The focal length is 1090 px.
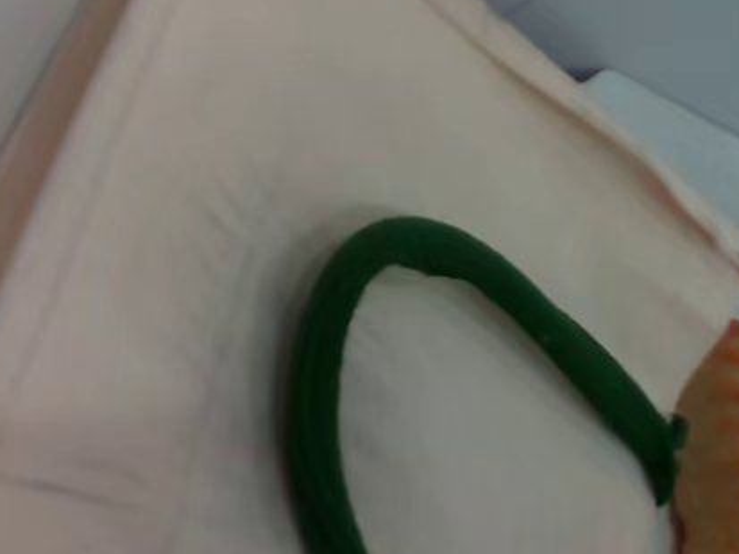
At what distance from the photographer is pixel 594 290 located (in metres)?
0.403

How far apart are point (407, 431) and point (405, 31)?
0.473 ft

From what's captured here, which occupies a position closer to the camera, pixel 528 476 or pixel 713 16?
pixel 528 476

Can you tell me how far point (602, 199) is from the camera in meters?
0.419

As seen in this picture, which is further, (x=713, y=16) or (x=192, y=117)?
(x=713, y=16)

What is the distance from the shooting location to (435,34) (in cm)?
39.6

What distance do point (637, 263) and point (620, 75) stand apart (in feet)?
0.936

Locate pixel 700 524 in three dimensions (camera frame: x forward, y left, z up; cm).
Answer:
(46.8, -14.0, -10.5)

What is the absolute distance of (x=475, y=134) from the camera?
1.293 ft

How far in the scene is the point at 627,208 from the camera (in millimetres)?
423

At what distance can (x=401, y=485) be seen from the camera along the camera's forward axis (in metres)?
0.328

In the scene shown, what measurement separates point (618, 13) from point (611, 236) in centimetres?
24.0

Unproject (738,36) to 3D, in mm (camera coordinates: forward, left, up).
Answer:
(650, -220, 144)

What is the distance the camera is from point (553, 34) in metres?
0.619

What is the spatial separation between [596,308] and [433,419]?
9.0cm

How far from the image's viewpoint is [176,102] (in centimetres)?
31.6

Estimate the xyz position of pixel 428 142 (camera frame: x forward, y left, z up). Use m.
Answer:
(0.380, -0.021, 0.047)

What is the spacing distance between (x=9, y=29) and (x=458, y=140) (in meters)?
0.155

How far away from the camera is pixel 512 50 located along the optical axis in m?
0.411

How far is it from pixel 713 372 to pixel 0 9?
0.336 meters
